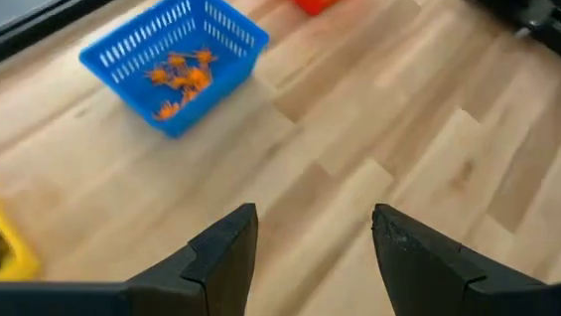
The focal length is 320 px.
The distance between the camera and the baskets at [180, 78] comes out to three hundred seventy millimetres.
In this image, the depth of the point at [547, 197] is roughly three hundred seventy millimetres.
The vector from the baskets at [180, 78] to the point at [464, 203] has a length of three hundred fifty-two millimetres.
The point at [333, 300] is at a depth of two hundred ninety-nine millimetres.
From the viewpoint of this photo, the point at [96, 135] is three hundred thirty-seven millimetres away.
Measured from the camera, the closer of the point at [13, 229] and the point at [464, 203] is the point at [13, 229].
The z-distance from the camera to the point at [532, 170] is three hundred eighty-three millimetres.
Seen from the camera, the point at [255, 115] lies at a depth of three hundred sixty-eight millimetres.
